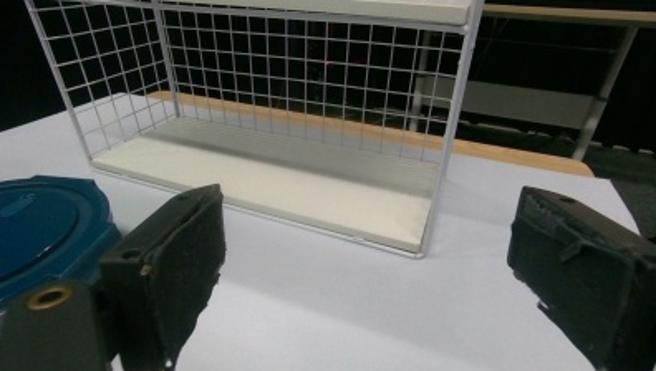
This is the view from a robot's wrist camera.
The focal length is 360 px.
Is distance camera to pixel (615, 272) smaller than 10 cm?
yes

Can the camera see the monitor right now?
no

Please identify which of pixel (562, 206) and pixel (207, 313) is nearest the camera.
pixel (562, 206)

